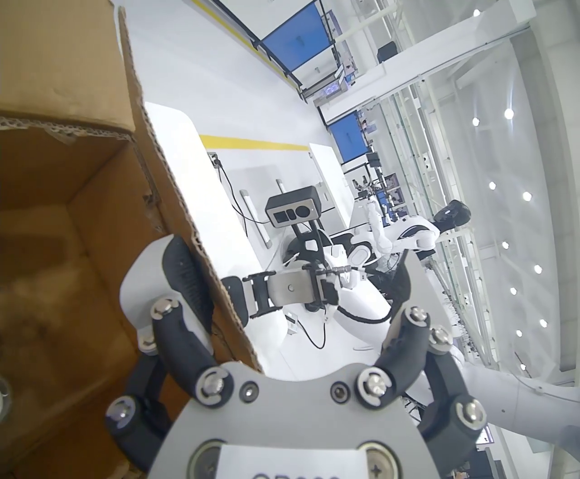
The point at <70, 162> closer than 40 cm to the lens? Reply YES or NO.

YES

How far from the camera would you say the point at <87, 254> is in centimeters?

25 cm

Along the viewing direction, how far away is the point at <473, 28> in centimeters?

476 cm

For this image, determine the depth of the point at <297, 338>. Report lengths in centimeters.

173 cm

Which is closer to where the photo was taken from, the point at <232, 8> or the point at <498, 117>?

the point at <232, 8>

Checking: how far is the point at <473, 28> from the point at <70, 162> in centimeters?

842 cm

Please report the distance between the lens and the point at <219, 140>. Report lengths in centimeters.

164 cm

